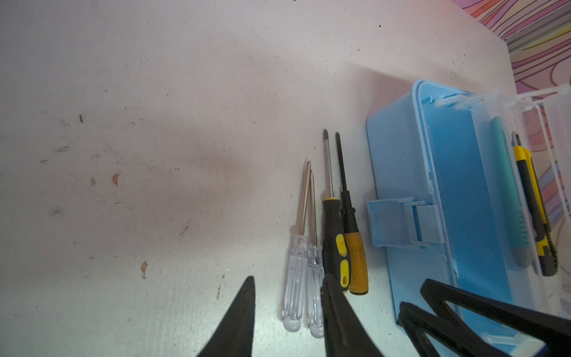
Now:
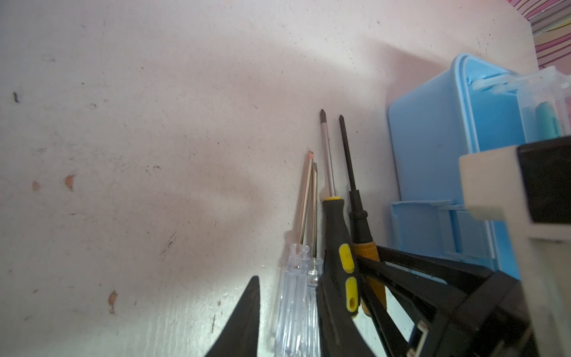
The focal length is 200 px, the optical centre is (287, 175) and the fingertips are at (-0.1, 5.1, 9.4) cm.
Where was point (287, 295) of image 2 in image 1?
[292, 275]
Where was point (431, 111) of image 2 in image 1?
[397, 125]
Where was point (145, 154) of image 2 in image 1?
[169, 159]
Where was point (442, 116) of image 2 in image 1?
[405, 130]
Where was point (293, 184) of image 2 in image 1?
[284, 184]
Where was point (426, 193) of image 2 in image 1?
[396, 193]
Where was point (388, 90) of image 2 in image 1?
[366, 106]
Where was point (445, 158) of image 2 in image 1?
[408, 164]
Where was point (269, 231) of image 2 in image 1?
[263, 221]
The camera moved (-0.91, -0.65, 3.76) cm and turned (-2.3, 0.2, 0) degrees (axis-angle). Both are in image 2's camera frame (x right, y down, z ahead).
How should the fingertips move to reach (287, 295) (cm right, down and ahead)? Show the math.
Same point in image 1: (292, 275)
Lens distortion: small
Without the rotation = (292, 275) rotated by (2.3, -0.2, 0) degrees = (291, 265)
Parallax in y = 265 − 295 = -30 px
Pixels from centre = 265 − 175 = 90 px
Depth = (focal length × move down − pixels from centre × move ahead) ÷ parallax = (200 × (-0.65) − 90 × 3.76) ÷ (-30) = (-130 − 338.4) ÷ (-30) = -468.4 ÷ (-30) = 15.6 cm
Right of the camera ≈ 0.0 cm
Down from the camera ≈ 8.8 cm
Offset = (right, down, depth) − fingertips = (0.0, 8.8, 15.6) − (-0.1, 5.1, 9.4) = (0.1, 3.7, 6.2) cm
Would the fingertips close on that exact spot? no
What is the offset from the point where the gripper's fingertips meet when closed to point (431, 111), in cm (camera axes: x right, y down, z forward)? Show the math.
Same point in image 1: (397, 125)
Lens distortion: small
Without the rotation = (397, 125) rotated by (2.3, -0.2, 0) degrees = (397, 116)
Parallax in x = 397 − 431 = -34 px
Pixels from centre = 397 − 287 = 110 px
Depth = (focal length × move right − pixels from centre × move ahead) ÷ parallax = (200 × (-0.91) − 110 × 3.76) ÷ (-34) = (-182 − 413.6) ÷ (-34) = -595.6 ÷ (-34) = 17.5 cm
Right of the camera ≈ 12.7 cm
Down from the camera ≈ -5.3 cm
Offset = (right, down, depth) − fingertips = (12.7, -5.3, 17.5) − (-0.1, 5.1, 9.4) = (12.8, -10.4, 8.1) cm
Would the fingertips close on that exact spot? no
